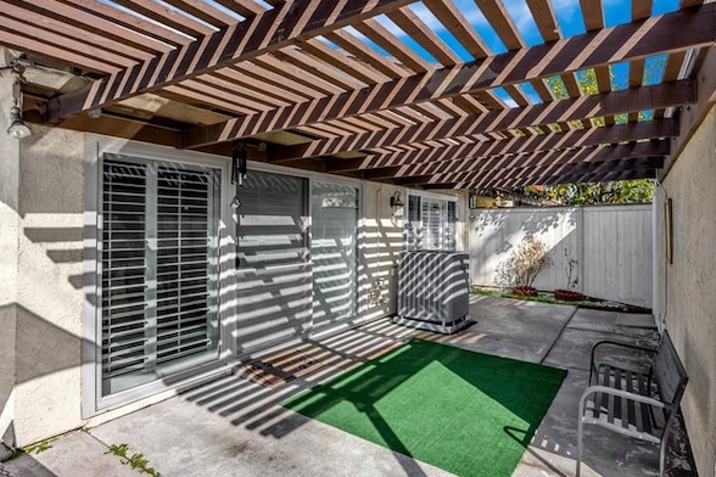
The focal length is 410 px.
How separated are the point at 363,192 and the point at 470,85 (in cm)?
494

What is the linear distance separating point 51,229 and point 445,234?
8983 millimetres

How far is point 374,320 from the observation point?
7907 millimetres

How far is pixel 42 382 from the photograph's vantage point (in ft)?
11.6

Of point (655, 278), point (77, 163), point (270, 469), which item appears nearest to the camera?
point (270, 469)

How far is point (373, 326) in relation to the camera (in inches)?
296

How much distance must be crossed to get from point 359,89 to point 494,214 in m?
9.63

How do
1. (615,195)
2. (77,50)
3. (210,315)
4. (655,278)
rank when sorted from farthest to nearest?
(615,195), (655,278), (210,315), (77,50)

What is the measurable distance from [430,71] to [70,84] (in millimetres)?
3078

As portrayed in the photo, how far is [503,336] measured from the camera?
274 inches

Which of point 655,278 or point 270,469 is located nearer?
point 270,469

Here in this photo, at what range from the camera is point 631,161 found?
6.49 meters

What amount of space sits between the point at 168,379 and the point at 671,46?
204 inches

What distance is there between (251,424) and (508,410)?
102 inches

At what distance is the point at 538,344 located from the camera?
6434 mm

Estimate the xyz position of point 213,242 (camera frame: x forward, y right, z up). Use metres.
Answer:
(5.02, -1.78, -0.06)

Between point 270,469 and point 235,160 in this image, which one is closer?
point 270,469

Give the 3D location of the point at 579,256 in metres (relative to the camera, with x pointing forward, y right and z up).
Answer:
(10.61, 5.84, -0.47)

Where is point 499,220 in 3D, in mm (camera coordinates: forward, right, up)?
(11945, 4205, 514)

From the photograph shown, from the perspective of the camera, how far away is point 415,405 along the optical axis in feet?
13.9

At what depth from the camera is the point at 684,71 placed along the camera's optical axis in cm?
309

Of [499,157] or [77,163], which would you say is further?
[499,157]

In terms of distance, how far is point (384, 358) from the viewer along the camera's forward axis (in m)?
5.76
